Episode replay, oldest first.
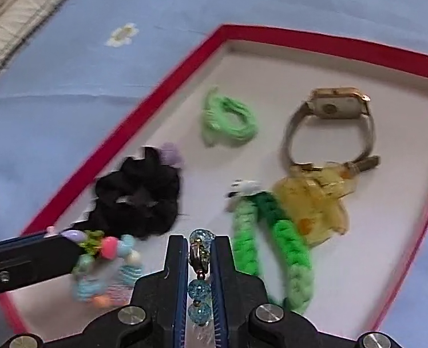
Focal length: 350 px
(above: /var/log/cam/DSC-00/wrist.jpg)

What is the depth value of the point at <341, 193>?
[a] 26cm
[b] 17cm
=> b
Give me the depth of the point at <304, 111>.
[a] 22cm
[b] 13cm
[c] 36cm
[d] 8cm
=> a
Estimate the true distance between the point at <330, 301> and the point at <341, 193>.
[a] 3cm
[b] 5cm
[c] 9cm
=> b
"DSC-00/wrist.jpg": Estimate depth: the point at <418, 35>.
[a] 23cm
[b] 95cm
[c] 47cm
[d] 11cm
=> a
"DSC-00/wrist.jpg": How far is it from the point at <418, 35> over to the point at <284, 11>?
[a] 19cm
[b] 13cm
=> b
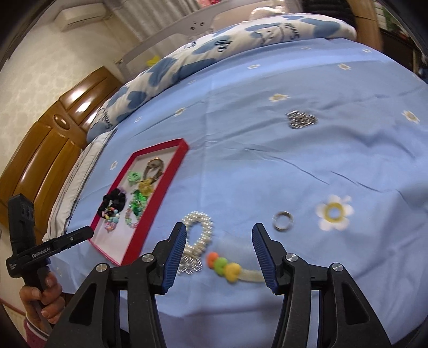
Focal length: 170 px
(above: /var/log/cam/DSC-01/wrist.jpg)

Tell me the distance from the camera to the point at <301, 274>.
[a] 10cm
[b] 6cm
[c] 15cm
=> b
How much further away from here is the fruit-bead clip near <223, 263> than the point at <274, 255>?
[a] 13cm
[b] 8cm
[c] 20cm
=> b
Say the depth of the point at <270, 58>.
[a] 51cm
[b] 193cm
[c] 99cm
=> a
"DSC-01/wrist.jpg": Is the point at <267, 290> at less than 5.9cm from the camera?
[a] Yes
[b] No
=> b
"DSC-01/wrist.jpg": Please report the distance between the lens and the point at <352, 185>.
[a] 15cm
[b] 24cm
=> a
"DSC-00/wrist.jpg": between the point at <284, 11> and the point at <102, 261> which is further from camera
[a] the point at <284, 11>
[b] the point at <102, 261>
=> a
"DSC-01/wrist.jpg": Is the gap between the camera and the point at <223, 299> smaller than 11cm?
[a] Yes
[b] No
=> b
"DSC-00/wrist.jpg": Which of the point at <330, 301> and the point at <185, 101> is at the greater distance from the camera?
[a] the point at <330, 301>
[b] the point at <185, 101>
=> b
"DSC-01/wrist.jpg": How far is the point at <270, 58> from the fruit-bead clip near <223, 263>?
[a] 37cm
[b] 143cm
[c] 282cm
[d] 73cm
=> d
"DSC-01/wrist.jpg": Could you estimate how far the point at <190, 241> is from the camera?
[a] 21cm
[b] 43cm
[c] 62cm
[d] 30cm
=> a
